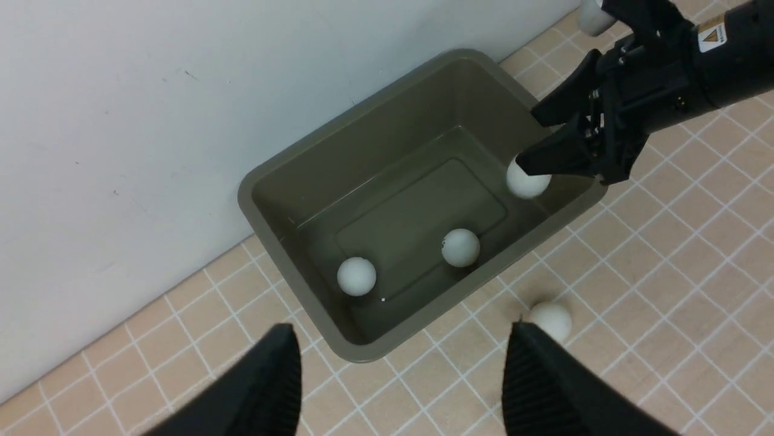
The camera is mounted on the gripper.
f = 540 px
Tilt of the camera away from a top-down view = 28°
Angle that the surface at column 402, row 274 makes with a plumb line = 90°
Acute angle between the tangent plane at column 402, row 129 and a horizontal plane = 79°
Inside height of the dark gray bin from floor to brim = 9.0 centimetres
